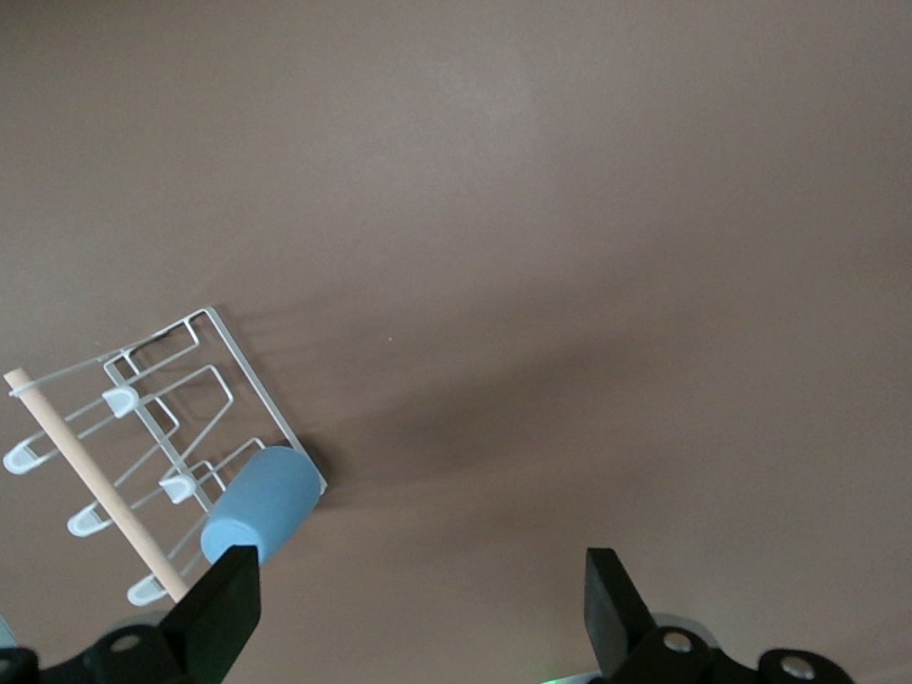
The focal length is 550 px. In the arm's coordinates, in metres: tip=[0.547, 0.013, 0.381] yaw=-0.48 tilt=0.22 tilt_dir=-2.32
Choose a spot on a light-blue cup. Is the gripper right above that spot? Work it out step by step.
Light-blue cup: at (264, 505)
Where the gripper would land: (471, 296)
Error right in the picture ≈ -0.172 m
Error up in the picture ≈ -0.147 m
Picture right, in the arm's axes = (cos(yaw), sin(yaw)) = (cos(-0.48), sin(-0.48)) = (0.887, -0.462)
Picture up, in the arm's axes = (-sin(yaw), cos(yaw)) = (0.462, 0.887)
Move = error right × picture right + error up × picture up = -0.172 × (0.887, -0.462) + (-0.147) × (0.462, 0.887) = (-0.220, -0.051) m
Target = tip + move = (0.547, 0.013) + (-0.220, -0.051) = (0.327, -0.038) m
Length of the move = √((-0.220)² + (-0.051)²) = 0.226 m
Lined up (within 0.02 m)? 0.226 ≥ 0.02, so no
